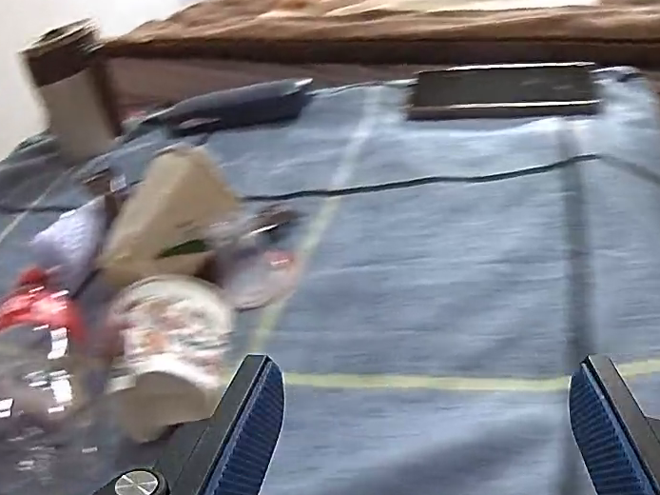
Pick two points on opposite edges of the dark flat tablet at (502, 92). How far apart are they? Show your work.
True size: about 15.4 cm
Endpoints: (408, 96), (596, 89)
Apparent size = sqrt((596 - 408)^2 + (96 - 89)^2) = 188 px
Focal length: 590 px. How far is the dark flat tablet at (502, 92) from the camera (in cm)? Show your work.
Depth = focal length * true size / apparent size = 590 * 15.4 / 188 = 48.3 cm
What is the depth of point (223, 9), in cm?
108.9
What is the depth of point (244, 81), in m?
0.837
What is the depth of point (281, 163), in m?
0.435
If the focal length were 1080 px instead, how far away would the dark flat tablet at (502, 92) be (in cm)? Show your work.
Depth = focal length * true size / apparent size = 1080 * 15.4 / 188 = 88.5 cm
